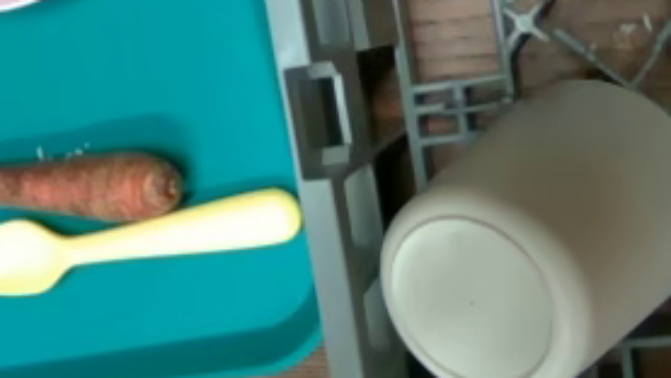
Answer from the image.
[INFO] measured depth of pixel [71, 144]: 33.5 centimetres
